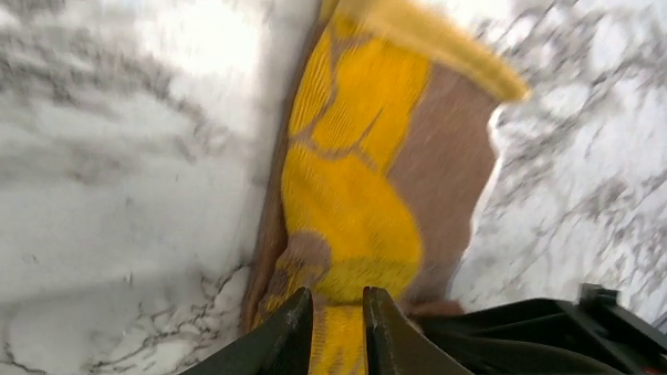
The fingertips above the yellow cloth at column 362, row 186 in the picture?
No.
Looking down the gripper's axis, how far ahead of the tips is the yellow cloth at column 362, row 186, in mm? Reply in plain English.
Along the gripper's pointing direction, the yellow cloth lies ahead of the fingertips by 75 mm.
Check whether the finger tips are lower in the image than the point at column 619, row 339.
No.
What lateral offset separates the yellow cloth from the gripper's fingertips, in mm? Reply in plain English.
Lining my fingers up with the yellow cloth takes a sideways move of 9 mm right.
